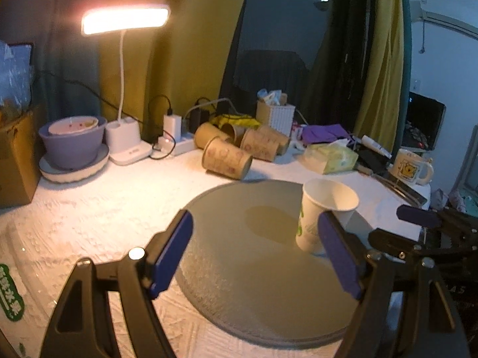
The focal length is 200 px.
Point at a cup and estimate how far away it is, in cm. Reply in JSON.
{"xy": [222, 157], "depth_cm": 37.6}
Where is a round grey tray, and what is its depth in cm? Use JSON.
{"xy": [244, 273], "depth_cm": 20.0}
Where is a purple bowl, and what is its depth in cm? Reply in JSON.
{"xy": [79, 148], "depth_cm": 26.7}
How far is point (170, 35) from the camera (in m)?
0.386
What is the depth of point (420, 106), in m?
1.350
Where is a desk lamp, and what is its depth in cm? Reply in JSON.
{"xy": [127, 148], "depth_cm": 40.1}
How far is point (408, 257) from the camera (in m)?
0.104
